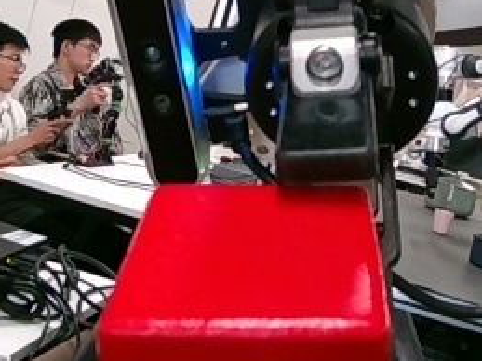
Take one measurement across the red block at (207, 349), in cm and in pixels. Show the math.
True span ≈ 4.7 cm
Edges: (99, 349), (389, 349)
Apparent span = 389 − 99 = 290 px
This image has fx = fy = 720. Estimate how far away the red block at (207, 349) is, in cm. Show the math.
Depth = focal length × true span / apparent span = 720 × 4.7 / 290 = 11.7 cm
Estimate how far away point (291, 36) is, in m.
0.183
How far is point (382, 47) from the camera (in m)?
0.219
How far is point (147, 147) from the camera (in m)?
0.226
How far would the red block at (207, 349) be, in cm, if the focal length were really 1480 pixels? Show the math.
Depth = focal length × true span / apparent span = 1480 × 4.7 / 290 = 24.0 cm
